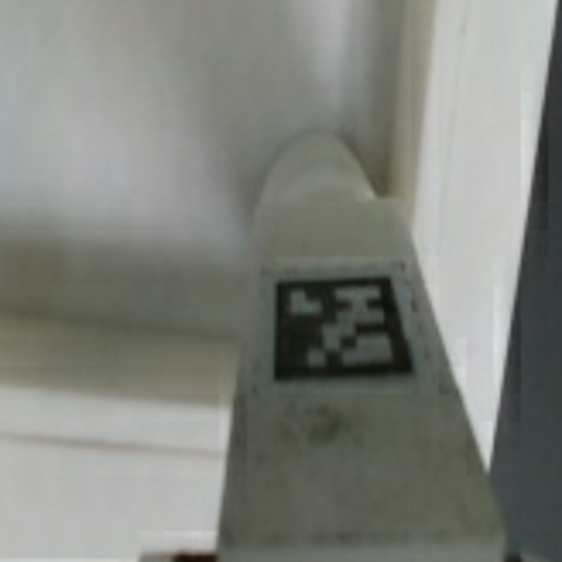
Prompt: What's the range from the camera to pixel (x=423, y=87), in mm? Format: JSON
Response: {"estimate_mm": 123}

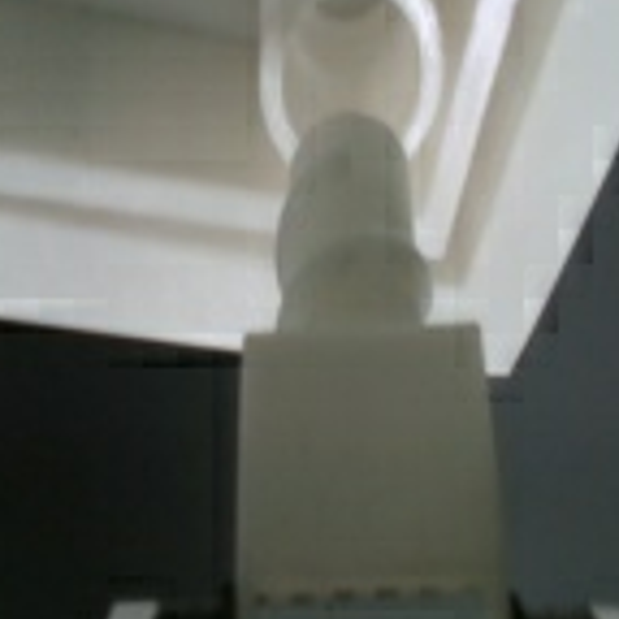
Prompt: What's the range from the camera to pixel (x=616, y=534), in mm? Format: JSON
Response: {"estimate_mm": 259}

